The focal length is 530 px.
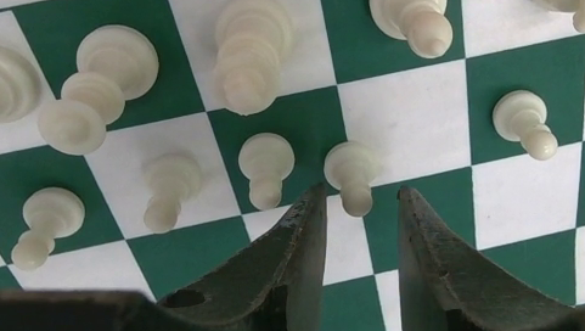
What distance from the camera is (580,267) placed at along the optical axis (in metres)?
0.187

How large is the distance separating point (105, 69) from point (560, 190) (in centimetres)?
14.3

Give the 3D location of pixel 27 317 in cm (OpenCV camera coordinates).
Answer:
(-1.7, 1.0, 3.7)

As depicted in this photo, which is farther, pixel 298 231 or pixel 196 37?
pixel 196 37

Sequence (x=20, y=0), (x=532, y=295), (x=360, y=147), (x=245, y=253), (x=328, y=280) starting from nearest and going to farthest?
1. (x=532, y=295)
2. (x=245, y=253)
3. (x=20, y=0)
4. (x=360, y=147)
5. (x=328, y=280)

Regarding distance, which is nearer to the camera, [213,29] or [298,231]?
[298,231]

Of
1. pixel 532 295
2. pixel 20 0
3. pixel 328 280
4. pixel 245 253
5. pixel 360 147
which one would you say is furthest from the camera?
pixel 328 280

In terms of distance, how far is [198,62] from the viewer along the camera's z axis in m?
0.142

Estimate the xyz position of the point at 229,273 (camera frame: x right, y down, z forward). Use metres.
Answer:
(-0.010, 0.017, 0.089)

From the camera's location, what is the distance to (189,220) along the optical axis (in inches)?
6.71

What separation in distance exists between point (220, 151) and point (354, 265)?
0.062 m

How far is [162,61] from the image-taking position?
14.2 cm

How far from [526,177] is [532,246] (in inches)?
1.24

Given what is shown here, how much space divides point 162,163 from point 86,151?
4.4 cm

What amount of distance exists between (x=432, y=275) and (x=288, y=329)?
0.030 metres

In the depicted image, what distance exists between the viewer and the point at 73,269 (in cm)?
17.9

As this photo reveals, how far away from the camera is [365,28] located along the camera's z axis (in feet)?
0.451

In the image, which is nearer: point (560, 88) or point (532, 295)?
point (532, 295)

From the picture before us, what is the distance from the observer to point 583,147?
0.521ft

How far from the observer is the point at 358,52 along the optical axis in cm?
14.1

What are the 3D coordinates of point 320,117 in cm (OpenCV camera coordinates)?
(0.8, -1.4, 15.2)

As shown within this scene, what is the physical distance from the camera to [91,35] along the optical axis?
0.134 m

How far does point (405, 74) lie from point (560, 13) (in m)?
0.046
